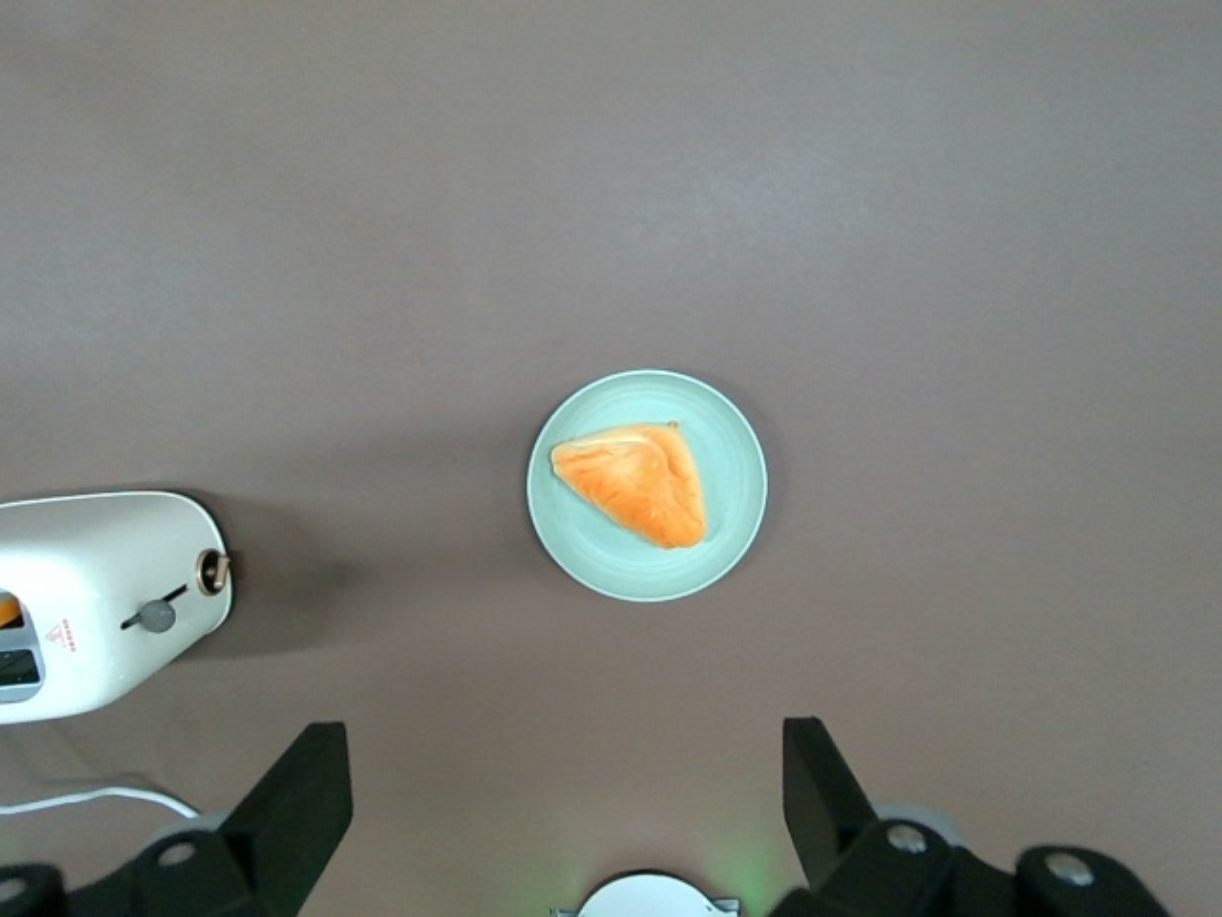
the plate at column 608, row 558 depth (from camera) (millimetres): 642
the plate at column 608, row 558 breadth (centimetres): 20.2
